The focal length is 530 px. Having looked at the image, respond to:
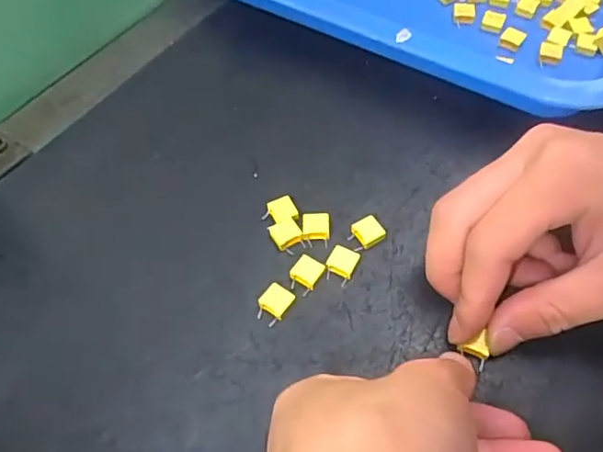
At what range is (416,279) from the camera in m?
0.251

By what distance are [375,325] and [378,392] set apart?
0.089m

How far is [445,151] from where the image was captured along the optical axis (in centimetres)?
29.0

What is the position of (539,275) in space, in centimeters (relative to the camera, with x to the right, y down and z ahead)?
(10.6, 2.2, 23.3)

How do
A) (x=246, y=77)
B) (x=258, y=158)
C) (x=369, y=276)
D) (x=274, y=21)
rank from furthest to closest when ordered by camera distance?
(x=274, y=21), (x=246, y=77), (x=258, y=158), (x=369, y=276)

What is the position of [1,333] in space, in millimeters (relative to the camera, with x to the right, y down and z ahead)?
(-139, 50, 249)

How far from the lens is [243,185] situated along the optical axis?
0.953ft

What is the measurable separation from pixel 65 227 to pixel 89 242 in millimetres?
18

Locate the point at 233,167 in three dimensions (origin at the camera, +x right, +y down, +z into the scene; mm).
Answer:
(-38, -33, 295)

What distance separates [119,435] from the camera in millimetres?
222

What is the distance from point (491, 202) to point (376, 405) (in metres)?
0.107

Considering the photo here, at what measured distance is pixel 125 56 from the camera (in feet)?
1.145

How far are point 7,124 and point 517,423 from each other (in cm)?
31.2

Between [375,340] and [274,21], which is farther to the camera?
[274,21]

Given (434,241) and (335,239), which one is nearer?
(434,241)

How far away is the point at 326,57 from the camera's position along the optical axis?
33.6cm

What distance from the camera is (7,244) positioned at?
277 millimetres

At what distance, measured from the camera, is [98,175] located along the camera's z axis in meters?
0.302

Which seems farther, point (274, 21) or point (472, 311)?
point (274, 21)

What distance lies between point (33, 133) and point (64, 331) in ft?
0.429

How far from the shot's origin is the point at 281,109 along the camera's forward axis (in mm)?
311

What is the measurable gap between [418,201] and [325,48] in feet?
0.422

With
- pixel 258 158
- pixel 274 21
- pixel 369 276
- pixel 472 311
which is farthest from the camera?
pixel 274 21
